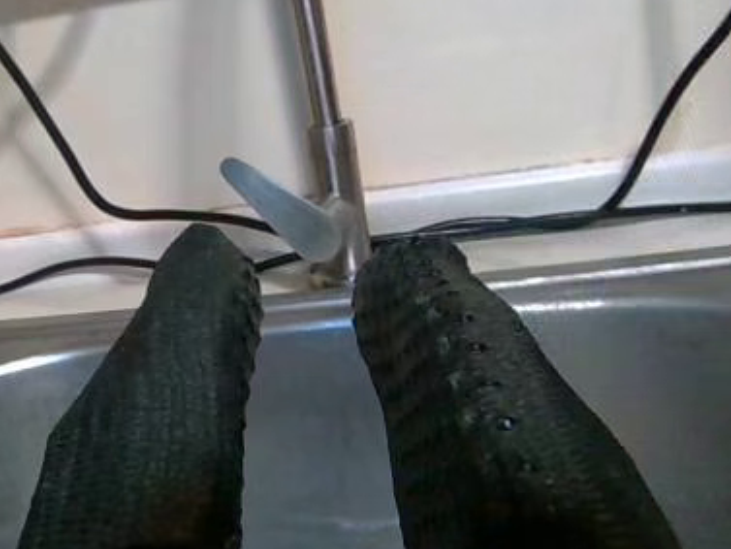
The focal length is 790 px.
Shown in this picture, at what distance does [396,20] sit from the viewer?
441 millimetres

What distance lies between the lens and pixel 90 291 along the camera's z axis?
0.47m

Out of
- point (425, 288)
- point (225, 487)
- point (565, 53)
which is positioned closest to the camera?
point (225, 487)

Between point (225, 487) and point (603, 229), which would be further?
point (603, 229)

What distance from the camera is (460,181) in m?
0.47

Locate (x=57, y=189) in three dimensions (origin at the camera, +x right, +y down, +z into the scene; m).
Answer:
(-0.206, -0.056, 0.491)

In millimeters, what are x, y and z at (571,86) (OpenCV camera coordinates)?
(117, -109, 453)

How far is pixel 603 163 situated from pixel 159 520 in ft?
1.45

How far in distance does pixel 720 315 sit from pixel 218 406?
0.34m

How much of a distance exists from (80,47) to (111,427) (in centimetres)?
45.1

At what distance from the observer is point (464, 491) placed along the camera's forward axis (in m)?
0.07

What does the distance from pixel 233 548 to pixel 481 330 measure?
31 mm

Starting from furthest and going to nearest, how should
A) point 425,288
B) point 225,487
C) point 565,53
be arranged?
point 565,53, point 425,288, point 225,487

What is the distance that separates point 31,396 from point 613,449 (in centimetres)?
38.6

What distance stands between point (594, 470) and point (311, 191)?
425 millimetres

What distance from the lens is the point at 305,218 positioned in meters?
0.38

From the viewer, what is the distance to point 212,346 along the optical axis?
0.07 meters

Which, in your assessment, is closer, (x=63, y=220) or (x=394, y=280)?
(x=394, y=280)

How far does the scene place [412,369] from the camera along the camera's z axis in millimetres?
83

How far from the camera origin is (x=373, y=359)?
99mm

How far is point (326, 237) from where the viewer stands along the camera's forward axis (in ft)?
1.25

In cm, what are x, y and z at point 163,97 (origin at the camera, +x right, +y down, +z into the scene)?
(-12.6, -11.0, 46.4)

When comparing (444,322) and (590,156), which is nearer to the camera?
(444,322)
